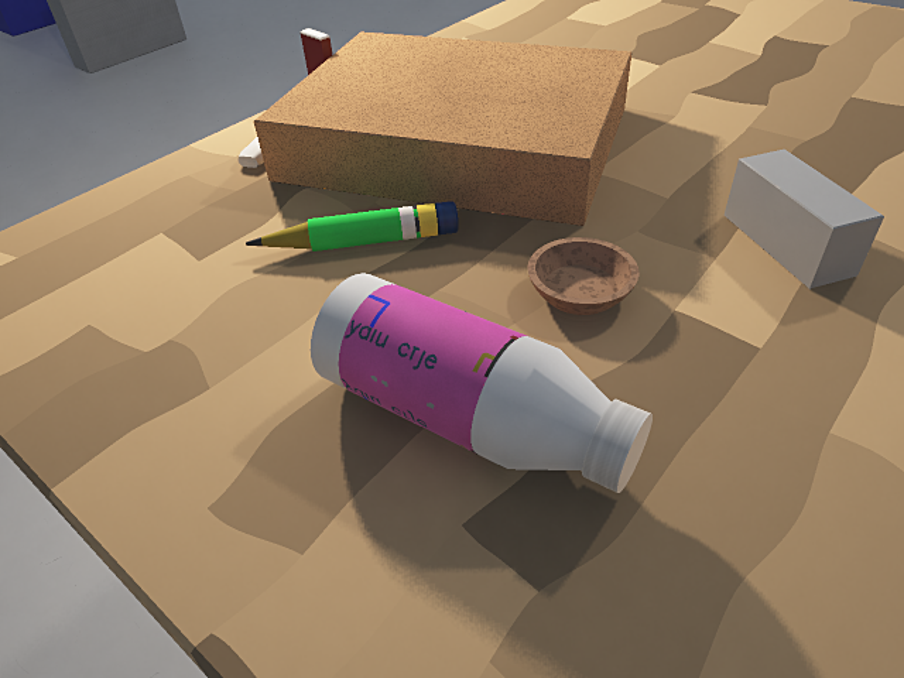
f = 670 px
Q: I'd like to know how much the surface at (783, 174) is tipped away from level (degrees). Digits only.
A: 0
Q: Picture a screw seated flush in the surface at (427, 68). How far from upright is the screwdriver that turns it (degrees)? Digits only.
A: 0
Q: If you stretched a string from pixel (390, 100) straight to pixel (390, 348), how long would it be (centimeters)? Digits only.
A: 22.4
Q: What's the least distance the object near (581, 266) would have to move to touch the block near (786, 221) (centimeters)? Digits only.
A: 7.8
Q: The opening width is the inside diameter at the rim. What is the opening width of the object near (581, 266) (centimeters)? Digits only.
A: 4.6
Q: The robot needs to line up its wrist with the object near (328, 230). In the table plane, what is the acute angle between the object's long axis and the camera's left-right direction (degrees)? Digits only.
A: 9
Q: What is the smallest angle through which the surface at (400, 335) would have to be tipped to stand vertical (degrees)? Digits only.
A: 63
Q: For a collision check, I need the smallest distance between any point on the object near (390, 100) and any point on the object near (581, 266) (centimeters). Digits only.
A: 3.1
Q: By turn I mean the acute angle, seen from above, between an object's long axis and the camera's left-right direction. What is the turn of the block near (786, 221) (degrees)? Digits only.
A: 72
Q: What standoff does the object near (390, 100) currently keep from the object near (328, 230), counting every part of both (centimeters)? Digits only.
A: 1.4
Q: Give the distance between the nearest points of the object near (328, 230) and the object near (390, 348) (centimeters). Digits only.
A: 7.4
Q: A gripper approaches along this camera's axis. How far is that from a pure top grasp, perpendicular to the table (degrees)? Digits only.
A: 47
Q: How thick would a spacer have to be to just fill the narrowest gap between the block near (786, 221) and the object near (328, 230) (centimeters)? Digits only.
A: 15.1
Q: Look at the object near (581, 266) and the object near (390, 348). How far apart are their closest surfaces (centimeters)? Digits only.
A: 5.0
